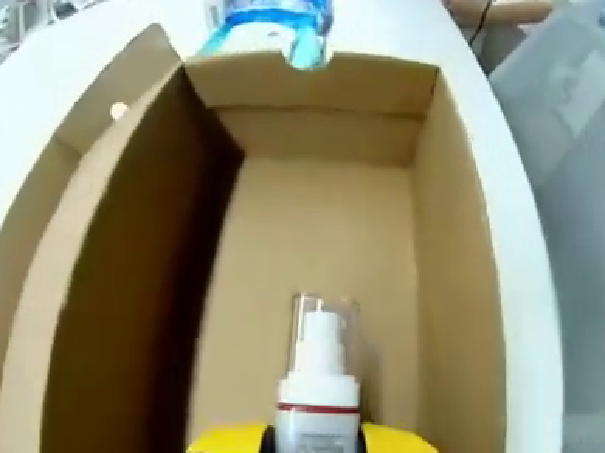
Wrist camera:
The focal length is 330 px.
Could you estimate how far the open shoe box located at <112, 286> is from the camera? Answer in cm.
12.5
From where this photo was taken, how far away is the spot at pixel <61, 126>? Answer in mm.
220
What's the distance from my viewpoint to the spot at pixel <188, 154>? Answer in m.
0.193
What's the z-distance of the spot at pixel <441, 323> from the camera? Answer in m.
0.142
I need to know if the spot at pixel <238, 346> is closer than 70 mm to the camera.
no
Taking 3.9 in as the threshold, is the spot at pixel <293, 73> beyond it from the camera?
yes
